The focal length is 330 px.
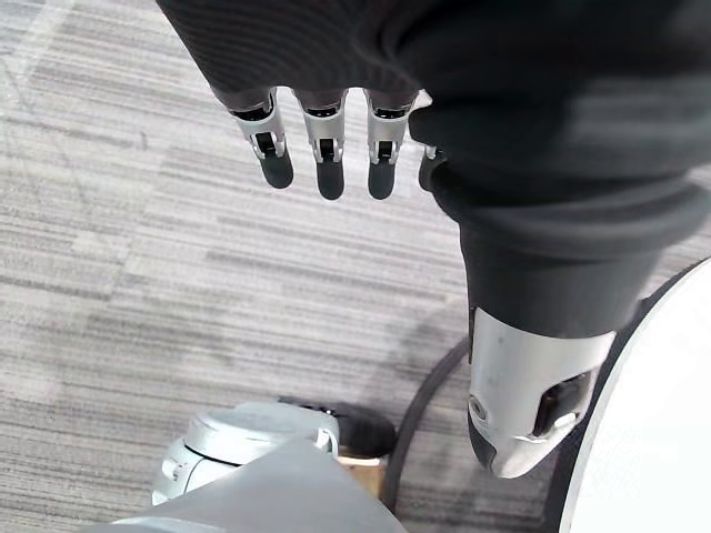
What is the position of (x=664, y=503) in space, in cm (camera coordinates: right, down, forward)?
(19.1, 14.5, 21.1)

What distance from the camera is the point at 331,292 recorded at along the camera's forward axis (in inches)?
22.82

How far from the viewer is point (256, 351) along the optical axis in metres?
0.537

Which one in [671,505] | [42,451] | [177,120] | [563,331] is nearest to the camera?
[563,331]

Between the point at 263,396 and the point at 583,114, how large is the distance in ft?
1.804

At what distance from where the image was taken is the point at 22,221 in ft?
1.801

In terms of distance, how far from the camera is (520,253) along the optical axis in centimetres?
6.3

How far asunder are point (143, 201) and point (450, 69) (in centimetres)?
66.9

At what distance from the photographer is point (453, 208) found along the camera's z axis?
0.223 feet

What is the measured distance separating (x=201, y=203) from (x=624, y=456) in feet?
2.104

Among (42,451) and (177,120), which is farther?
(177,120)

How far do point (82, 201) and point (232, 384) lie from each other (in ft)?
1.333

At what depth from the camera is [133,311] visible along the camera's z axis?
0.531m

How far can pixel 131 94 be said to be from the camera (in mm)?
642

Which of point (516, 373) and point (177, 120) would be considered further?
point (177, 120)

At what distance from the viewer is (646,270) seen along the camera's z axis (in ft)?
0.205

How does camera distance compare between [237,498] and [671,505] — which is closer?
[237,498]

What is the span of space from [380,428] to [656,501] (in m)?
0.369

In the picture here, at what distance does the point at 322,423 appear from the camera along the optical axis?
1.146ft

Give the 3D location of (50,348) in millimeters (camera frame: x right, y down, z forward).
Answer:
(-472, 107, 503)

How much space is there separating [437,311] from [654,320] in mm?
365

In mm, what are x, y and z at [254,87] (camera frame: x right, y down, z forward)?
(-32, -54, 97)

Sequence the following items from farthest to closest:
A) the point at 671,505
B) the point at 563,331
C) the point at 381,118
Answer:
1. the point at 671,505
2. the point at 381,118
3. the point at 563,331
